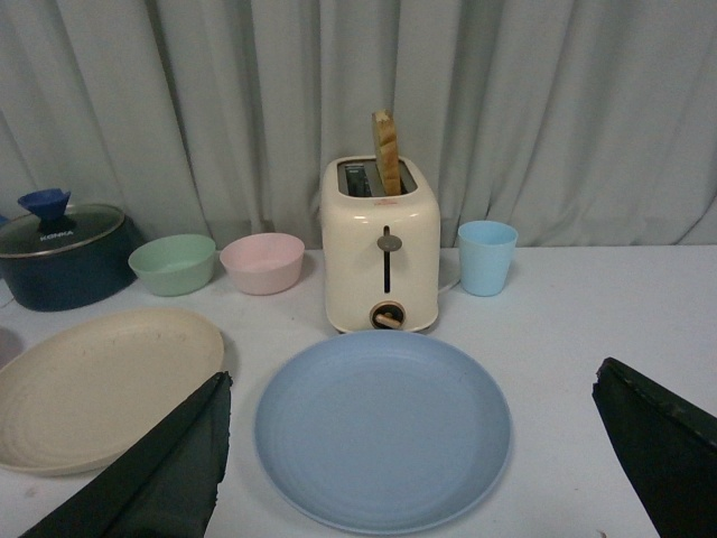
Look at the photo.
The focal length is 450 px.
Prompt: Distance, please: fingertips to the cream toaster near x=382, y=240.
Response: approximately 0.348 metres

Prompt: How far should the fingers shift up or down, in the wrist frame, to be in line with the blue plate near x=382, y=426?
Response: 0.257 metres down

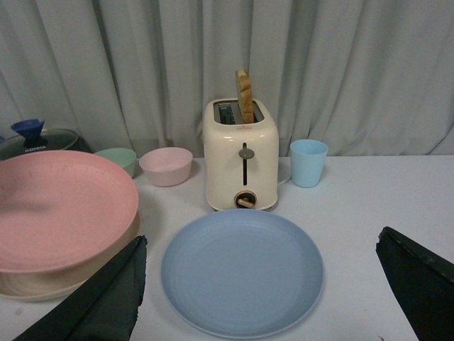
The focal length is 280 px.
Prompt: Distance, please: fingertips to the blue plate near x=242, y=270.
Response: approximately 0.331 metres

